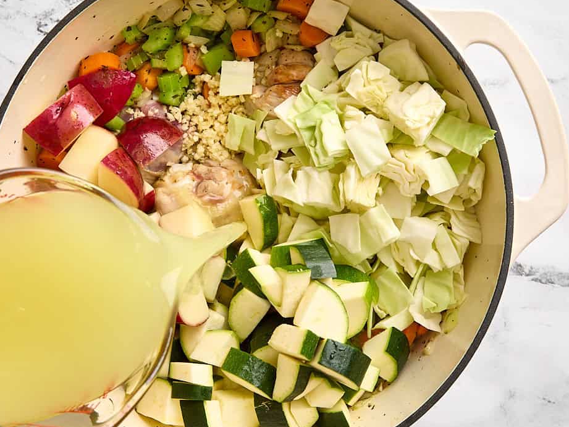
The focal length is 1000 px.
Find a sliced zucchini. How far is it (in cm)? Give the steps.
Position in the image: (341, 363)
Opposite edges: (317, 350), (365, 374)
Apparent span = √((365 - 317)² + (374 - 350)²) = 54 px
True span ≈ 3.1 cm
Distance from the camera = focal length × true span / apparent span = 1000 × 3.1 / 54 = 57.4 cm
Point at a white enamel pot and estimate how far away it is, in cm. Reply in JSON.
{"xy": [444, 63], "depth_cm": 58.5}
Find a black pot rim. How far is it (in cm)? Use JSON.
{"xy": [480, 99], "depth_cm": 56.1}
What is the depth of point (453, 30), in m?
0.570
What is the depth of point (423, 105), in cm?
58.3
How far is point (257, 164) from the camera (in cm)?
63.0
